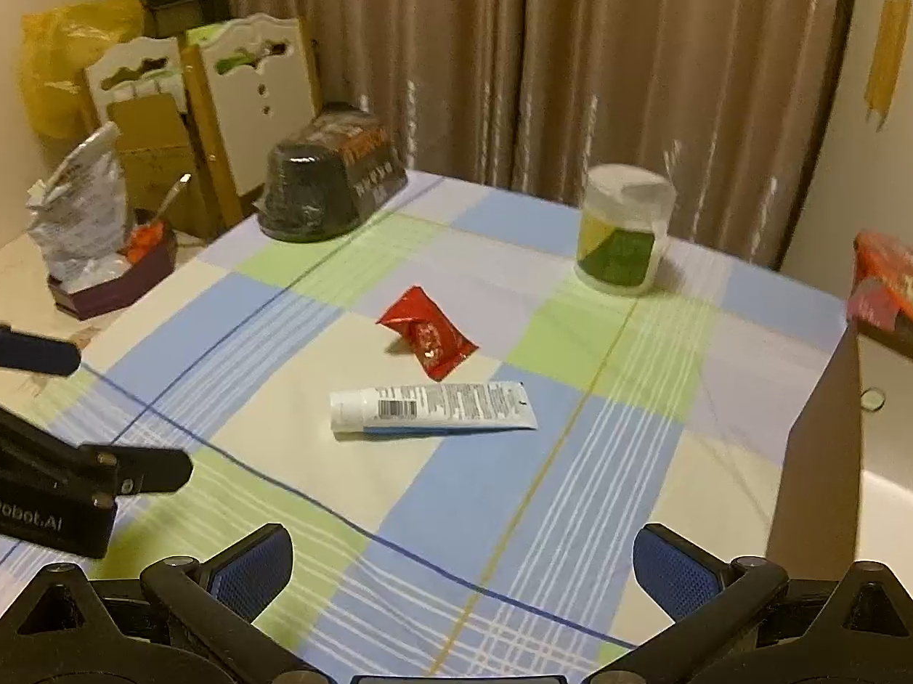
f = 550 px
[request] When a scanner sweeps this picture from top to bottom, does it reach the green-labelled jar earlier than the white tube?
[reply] Yes.
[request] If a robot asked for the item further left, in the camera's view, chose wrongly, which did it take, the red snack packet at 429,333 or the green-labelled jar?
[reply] The green-labelled jar.
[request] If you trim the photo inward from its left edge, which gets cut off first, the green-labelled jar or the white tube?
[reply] The white tube.
